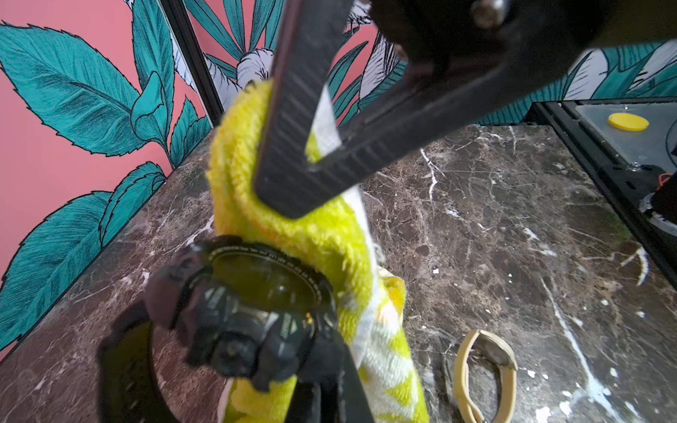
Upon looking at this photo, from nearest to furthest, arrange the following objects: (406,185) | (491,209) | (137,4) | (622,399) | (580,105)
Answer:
(622,399), (491,209), (406,185), (137,4), (580,105)

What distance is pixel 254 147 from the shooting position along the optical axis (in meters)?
0.062

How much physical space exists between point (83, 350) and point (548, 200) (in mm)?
608

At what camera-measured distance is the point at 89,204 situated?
0.397 m

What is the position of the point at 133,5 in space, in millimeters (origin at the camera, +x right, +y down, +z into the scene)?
(-369, -347, 448)

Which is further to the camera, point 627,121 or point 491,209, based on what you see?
point 627,121

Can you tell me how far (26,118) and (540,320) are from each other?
65.1cm

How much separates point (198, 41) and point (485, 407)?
0.750 meters

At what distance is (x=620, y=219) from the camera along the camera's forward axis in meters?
0.337

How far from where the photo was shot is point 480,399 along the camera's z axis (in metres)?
0.225

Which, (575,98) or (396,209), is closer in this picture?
(396,209)

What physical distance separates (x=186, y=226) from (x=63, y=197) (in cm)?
17.4

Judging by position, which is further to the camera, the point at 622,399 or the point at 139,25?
the point at 139,25

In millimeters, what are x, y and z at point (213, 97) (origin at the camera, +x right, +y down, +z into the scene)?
(-313, -265, 630)

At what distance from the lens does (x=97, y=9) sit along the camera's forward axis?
392mm

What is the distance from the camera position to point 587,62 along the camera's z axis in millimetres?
492

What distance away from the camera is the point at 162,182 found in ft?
1.745

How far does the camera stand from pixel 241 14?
1.698 feet

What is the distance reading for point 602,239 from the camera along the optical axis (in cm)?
32.0

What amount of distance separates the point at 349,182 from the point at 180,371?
30.0 cm

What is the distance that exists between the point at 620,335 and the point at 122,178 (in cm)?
69.9

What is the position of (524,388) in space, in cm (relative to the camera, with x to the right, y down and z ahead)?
(16.0, 14.3, 22.8)

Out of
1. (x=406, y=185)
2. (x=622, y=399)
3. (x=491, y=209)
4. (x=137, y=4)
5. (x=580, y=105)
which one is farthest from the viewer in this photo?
(x=580, y=105)
